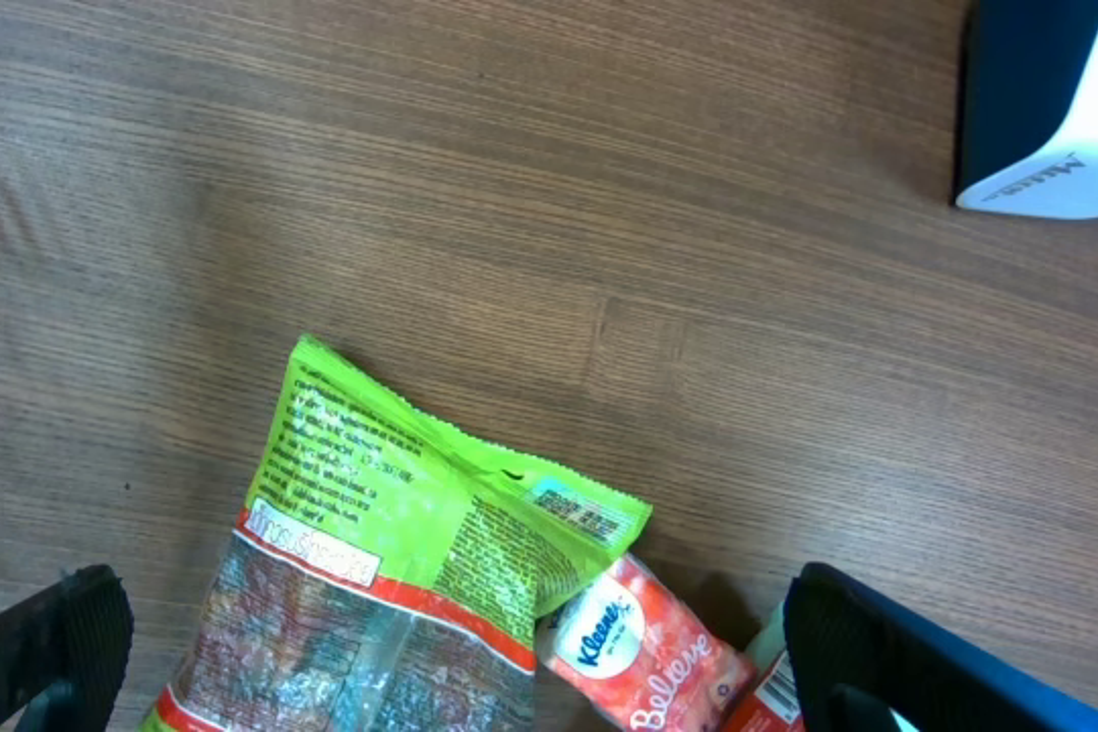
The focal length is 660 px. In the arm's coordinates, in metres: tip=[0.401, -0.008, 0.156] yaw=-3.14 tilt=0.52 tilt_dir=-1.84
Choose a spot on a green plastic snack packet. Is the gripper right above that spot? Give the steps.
Green plastic snack packet: at (421, 535)
Where the gripper would land: (400, 482)
Offset right in the picture ≈ 0.007 m
Offset up in the picture ≈ -0.017 m
Picture right, in the arm's axes = (cos(yaw), sin(yaw)) = (cos(-3.14), sin(-3.14)) = (-1.000, -0.002)
Picture up, in the arm's axes = (-sin(yaw), cos(yaw)) = (0.002, -1.000)
Move = offset right × picture right + offset up × picture up = 0.007 × (-1.000, -0.002) + (-0.017) × (0.002, -1.000) = (-0.007, 0.017) m
Goal = tip + move = (0.401, -0.008) + (-0.007, 0.017) = (0.394, 0.009) m
Length of the move = √((-0.007)² + 0.017²) = 0.018 m
Lined up (within 0.02 m)? 0.018 < 0.02, so yes
